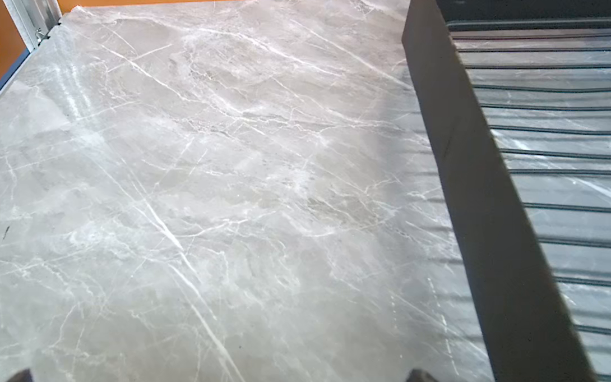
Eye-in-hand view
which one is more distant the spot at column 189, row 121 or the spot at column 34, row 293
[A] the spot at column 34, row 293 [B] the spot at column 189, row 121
[B] the spot at column 189, row 121
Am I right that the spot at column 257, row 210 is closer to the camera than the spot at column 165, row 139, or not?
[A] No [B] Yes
[B] Yes
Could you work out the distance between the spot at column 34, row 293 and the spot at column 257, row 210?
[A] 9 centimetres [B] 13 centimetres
[B] 13 centimetres
